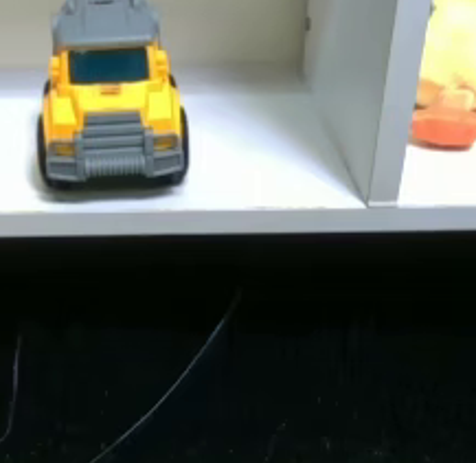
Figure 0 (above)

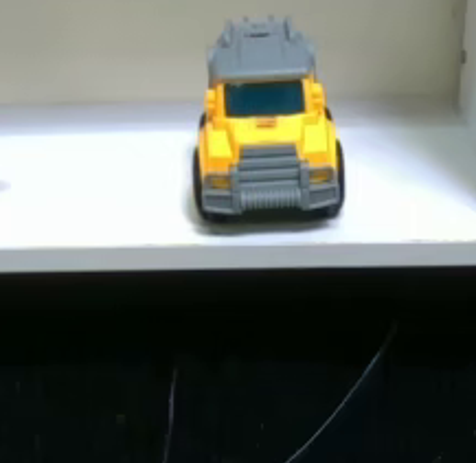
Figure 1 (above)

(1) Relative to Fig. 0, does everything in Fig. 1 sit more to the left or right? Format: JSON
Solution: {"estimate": "right"}
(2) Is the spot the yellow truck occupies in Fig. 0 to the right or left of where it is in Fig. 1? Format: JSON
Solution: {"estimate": "left"}
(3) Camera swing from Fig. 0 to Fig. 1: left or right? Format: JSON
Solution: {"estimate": "left"}
